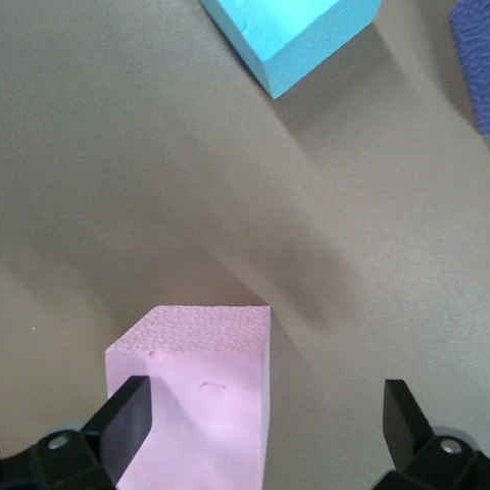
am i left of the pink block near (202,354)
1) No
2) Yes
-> 1) No
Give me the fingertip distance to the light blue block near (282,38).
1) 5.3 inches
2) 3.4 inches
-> 1) 5.3 inches
